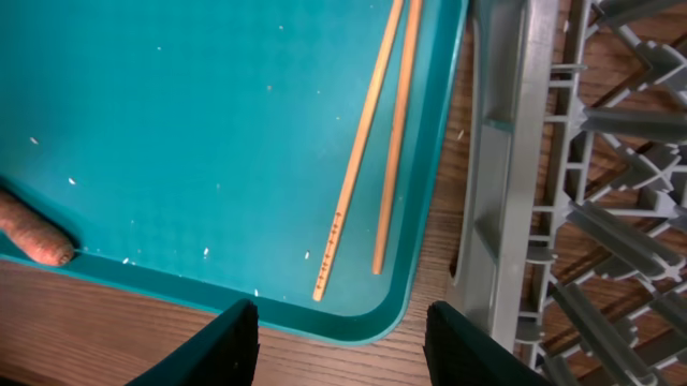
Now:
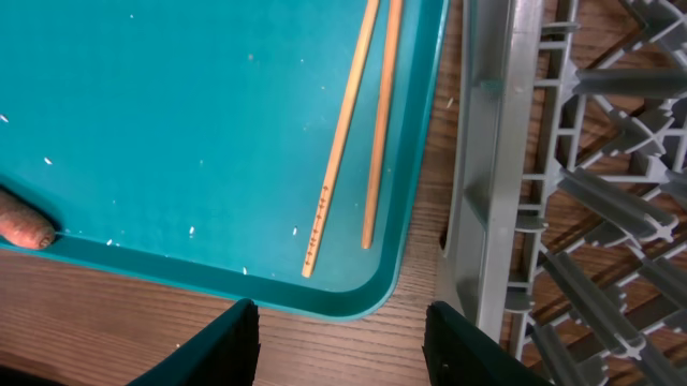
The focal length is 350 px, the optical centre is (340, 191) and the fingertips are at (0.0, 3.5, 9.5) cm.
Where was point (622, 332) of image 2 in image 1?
[632, 369]
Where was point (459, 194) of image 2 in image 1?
[470, 224]
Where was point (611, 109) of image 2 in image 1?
[618, 146]
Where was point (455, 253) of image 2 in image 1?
[465, 281]
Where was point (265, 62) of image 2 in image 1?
[282, 93]
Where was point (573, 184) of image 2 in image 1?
[582, 218]
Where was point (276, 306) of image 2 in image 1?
[285, 328]
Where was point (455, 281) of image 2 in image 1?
[465, 308]
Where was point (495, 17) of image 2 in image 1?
[505, 56]
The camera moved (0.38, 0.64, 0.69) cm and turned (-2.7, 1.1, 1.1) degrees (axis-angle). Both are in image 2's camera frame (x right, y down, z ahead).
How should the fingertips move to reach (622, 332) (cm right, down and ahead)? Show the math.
In image 1: (632, 369)
Lens distortion: small
With the camera's turn undone = (632, 369) rotated by (2.7, -1.1, -1.1) degrees = (618, 341)
Shift in y = 341 − 332 = 9 px, too small to triangulate
Depth ≈ 14.6 cm
Right of the camera ≈ 11.9 cm
Down from the camera ≈ 6.0 cm
Offset = (right, down, depth) − fingertips = (11.9, 6.0, 14.6) − (0.0, 3.5, 9.5) = (11.9, 2.5, 5.1) cm
Between the fingers? no
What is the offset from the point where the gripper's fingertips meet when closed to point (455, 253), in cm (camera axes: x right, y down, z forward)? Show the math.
In image 1: (465, 281)
Lens distortion: small, but the shift is too small to rely on once the turn is undone
Depth ≈ 19.0 cm
Right of the camera = (x − centre x) × depth ÷ focal length = (455 − 340) × 19.0 ÷ 350 = 6.2 cm
Down from the camera = (y − centre y) × depth ÷ focal length = (253 − 191) × 19.0 ÷ 350 = 3.4 cm
Offset = (right, down, depth) − fingertips = (6.2, 3.4, 19.0) − (0.0, 3.5, 9.5) = (6.2, -0.1, 9.5) cm
Between the fingers? no
